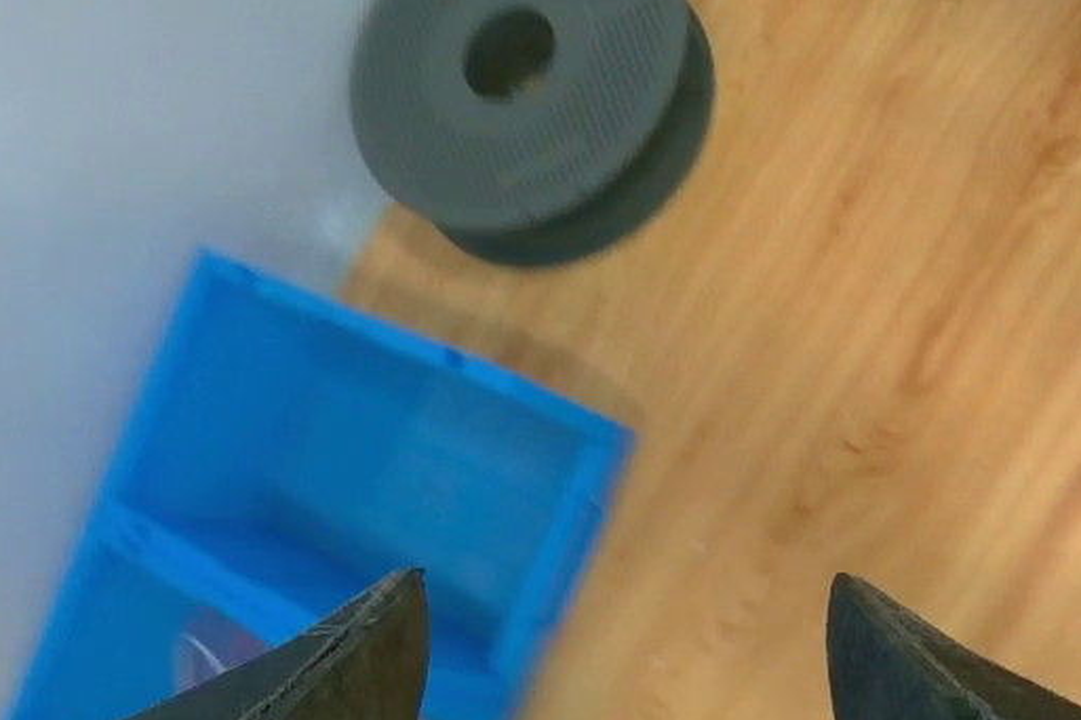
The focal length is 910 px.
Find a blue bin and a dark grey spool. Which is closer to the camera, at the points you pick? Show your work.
Blue bin: at (340, 455), depth ≈ 56.3 cm
Dark grey spool: at (534, 70), depth ≈ 50.0 cm
Comparison: 50.0 < 56.3
Closer to the camera: dark grey spool
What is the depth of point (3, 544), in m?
0.525
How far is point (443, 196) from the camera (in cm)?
48.8
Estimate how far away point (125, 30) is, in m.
0.430
